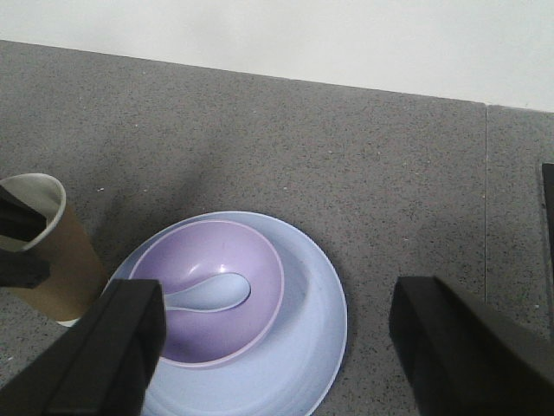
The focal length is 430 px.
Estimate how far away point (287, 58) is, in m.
0.623
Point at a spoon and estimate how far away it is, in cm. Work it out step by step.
Pixel: (222, 292)
Endpoints: (203, 280), (211, 311)
Span in pixels = √((211 - 203)² + (311 - 280)²) = 32 px
Actual span ≈ 2.9 cm
Distance = focal length × actual span / span in pixels = 430 × 2.9 / 32 = 39.0 cm
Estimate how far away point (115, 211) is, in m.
0.496
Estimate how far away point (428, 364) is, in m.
0.090
